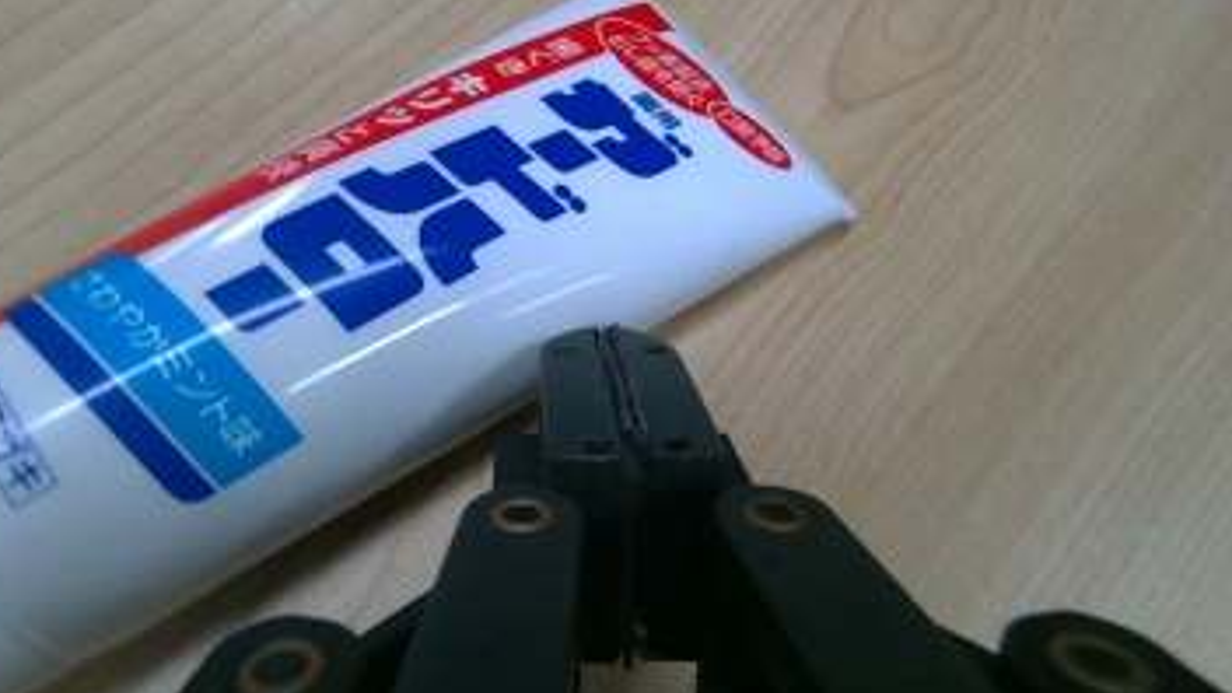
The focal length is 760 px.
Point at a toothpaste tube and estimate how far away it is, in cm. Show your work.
Position in the image: (306, 306)
Edges: (166, 217), (333, 517)
Apparent span = sqrt((333 - 166)**2 + (517 - 217)**2) = 343 px
Actual span ~ 4.6 cm
Distance = focal length * actual span / apparent span = 760 * 4.6 / 343 = 10.2 cm
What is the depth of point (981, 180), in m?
0.137
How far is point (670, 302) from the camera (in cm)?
11.9
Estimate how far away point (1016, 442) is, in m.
0.120
